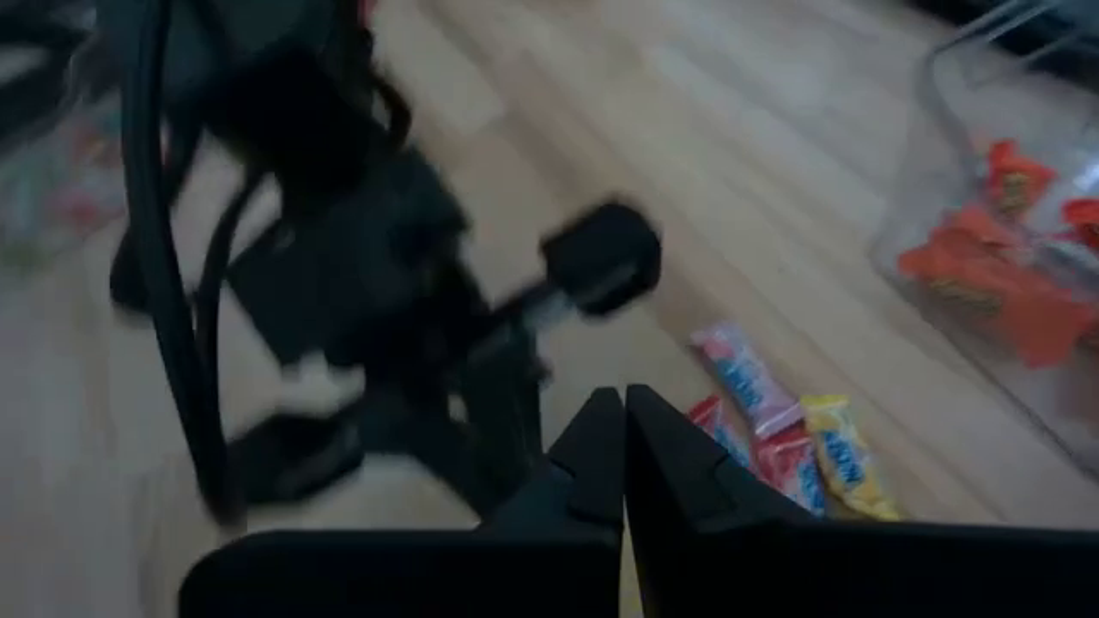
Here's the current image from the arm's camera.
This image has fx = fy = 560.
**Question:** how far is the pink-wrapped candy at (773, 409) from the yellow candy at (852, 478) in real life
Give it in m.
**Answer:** 0.042 m.

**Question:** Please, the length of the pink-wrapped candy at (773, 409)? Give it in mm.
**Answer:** 58 mm.

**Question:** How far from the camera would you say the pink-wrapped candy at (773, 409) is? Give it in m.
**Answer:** 0.252 m.

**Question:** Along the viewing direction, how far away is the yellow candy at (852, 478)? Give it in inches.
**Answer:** 8.8 in.

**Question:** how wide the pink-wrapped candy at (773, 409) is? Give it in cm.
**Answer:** 2.1 cm.

